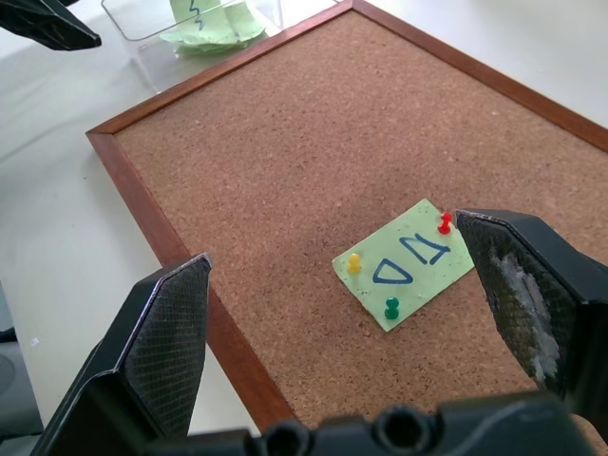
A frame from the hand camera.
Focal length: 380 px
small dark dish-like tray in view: False
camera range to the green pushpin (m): 0.206
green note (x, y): (x=403, y=263)
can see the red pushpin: True
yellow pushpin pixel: (x=354, y=263)
